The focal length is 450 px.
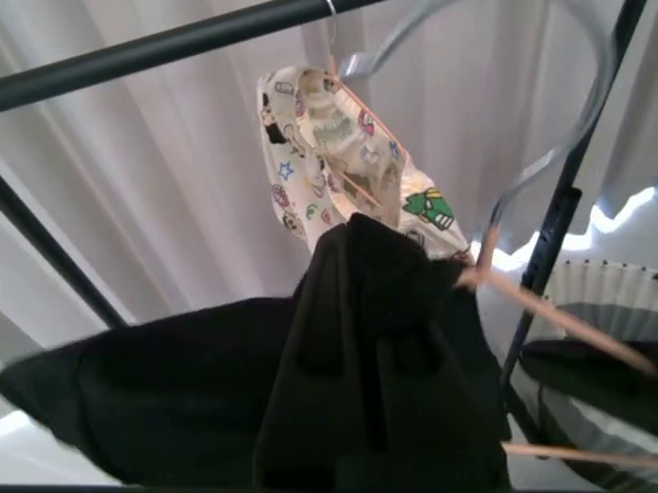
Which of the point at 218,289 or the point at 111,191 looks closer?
the point at 111,191

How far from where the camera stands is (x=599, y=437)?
890 millimetres

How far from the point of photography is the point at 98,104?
821 millimetres

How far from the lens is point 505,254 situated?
1.443 m

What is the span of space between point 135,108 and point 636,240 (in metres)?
1.611

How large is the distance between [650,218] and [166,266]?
1.634 meters

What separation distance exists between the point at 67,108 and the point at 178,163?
23.8 cm

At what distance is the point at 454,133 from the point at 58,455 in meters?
1.395

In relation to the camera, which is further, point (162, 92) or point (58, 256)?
point (162, 92)

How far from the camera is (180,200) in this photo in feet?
3.477

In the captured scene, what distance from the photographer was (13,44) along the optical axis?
701 mm

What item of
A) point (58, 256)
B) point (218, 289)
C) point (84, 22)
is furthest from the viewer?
point (218, 289)

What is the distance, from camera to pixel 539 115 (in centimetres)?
108.6

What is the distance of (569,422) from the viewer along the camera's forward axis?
0.964m

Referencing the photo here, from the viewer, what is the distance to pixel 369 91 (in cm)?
93.0

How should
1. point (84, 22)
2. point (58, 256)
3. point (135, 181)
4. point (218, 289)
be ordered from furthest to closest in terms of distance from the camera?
point (218, 289), point (135, 181), point (84, 22), point (58, 256)

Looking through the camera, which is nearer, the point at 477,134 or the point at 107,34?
the point at 107,34

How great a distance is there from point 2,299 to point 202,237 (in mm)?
487

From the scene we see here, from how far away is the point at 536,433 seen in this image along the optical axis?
1.160m

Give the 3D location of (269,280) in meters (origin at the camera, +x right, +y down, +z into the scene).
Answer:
(-0.187, 0.105, 1.394)

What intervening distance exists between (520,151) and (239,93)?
73.6 cm

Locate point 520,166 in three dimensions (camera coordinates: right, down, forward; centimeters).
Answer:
(51.6, -21.7, 123.6)

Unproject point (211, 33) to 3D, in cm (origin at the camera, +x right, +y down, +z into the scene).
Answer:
(-9.9, -17.9, 37.2)
